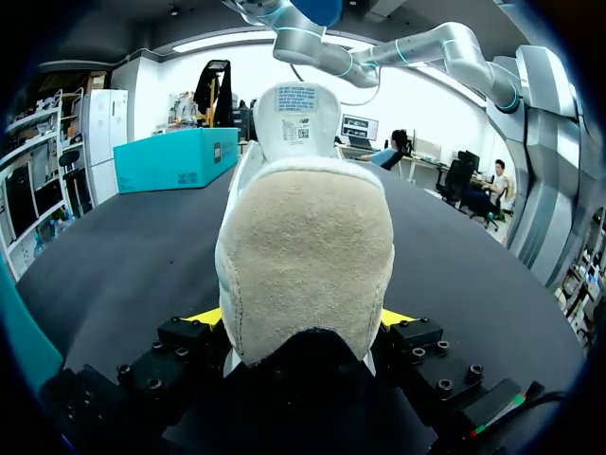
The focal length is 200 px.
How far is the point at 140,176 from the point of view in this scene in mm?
377

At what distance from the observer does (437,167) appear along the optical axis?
2.706m

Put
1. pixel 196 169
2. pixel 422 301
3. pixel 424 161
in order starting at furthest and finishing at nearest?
pixel 424 161 > pixel 196 169 > pixel 422 301

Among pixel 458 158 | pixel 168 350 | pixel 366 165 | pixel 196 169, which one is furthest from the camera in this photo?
pixel 458 158

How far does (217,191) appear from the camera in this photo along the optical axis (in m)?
0.397

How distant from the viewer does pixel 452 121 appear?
2.680 m

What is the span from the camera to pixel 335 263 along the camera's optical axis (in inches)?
2.43

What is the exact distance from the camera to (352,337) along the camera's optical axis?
0.066m

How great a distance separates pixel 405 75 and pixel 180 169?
3.884 m

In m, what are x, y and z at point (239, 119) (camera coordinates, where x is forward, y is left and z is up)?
(2.328, 0.849, 1.530)

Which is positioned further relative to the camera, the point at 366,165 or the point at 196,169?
the point at 366,165

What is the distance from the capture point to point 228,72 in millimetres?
1708

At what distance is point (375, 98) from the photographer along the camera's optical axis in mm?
2572

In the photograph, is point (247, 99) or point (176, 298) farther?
point (247, 99)

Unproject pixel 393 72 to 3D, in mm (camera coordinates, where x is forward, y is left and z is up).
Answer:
(2332, -1573, 2731)

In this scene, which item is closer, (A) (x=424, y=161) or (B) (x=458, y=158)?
(B) (x=458, y=158)

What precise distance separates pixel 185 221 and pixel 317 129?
0.767ft

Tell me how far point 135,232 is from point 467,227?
631mm

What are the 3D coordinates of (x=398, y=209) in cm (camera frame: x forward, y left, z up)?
(37.5, -19.8, 4.8)

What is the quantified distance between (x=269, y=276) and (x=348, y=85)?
3431mm

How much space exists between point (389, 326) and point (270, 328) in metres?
0.057

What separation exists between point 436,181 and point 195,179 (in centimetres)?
392.0

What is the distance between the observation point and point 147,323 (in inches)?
4.40
